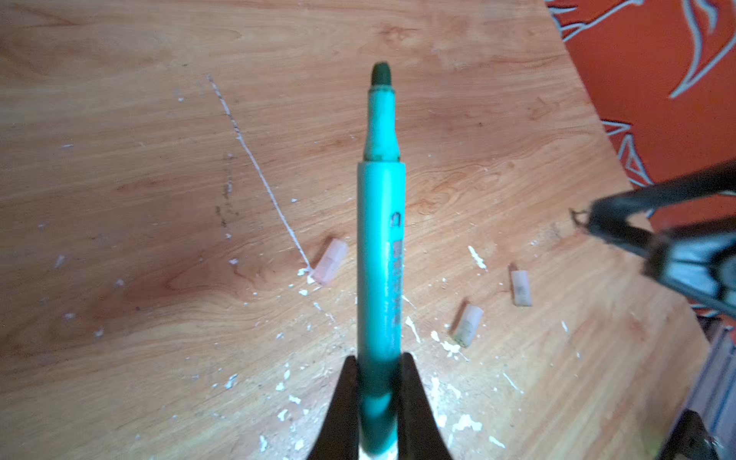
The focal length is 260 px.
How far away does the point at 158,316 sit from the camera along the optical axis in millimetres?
168

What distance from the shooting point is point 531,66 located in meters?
0.404

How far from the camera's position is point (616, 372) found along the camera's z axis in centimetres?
31.8

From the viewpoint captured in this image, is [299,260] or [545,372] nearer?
[299,260]

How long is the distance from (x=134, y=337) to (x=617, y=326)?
0.506 metres

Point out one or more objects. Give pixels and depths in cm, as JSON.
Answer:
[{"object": "green pen", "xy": [380, 246], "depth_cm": 7.7}]

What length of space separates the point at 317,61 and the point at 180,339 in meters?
0.248

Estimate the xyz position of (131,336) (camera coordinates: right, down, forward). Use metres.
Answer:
(-0.151, 0.067, 0.160)

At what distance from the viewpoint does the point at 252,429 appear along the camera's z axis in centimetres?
17.3

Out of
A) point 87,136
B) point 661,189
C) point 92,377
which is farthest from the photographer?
point 87,136

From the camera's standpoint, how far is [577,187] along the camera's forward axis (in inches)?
14.85

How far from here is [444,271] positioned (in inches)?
10.16

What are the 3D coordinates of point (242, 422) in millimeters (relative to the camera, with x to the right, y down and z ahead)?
(-88, 125, 171)

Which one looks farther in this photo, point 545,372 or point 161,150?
point 545,372

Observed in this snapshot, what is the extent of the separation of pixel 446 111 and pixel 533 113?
0.162 metres

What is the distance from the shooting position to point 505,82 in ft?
1.205

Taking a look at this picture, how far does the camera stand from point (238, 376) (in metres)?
0.176

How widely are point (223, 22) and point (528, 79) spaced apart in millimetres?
404
